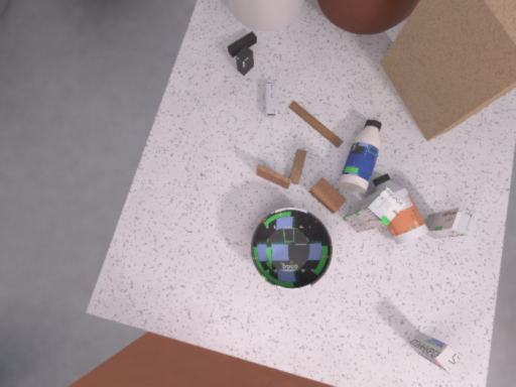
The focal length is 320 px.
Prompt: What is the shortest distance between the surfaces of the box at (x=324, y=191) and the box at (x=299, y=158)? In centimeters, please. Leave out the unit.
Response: 2.4

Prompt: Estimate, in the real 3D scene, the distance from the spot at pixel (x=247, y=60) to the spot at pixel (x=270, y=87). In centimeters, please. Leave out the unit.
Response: 6.7

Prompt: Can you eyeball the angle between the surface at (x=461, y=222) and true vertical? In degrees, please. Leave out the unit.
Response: 89

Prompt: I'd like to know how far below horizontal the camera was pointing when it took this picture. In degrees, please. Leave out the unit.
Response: 79

